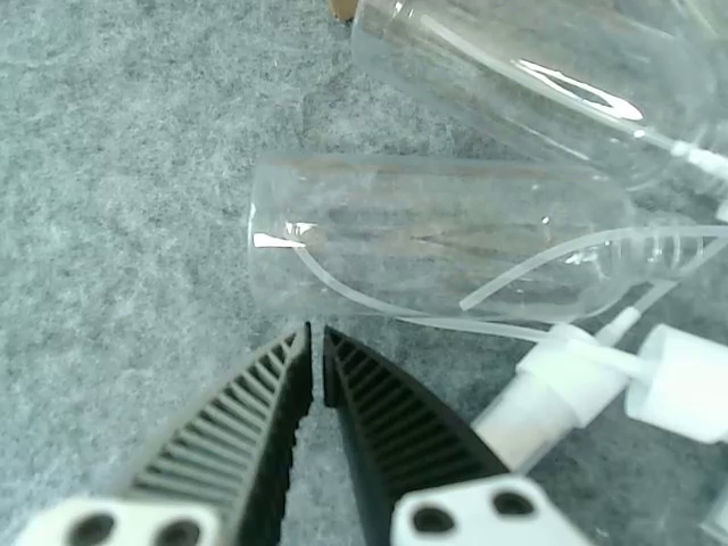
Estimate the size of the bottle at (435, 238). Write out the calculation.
Physical span ≈ 13.0 cm
Endpoints: (248, 231), (700, 248)
Apparent span = √((700 − 248)² + (248 − 231)²) = 452 px
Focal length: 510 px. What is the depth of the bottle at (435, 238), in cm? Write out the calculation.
Depth = focal length × physical span ÷ apparent span = 510 × 13.0 ÷ 452 = 14.7 cm
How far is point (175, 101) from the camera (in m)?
0.178
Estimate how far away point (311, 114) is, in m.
0.169
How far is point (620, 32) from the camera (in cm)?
15.2
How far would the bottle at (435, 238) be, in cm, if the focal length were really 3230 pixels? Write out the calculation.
Depth = focal length × physical span ÷ apparent span = 3230 × 13.0 ÷ 452 = 92.9 cm
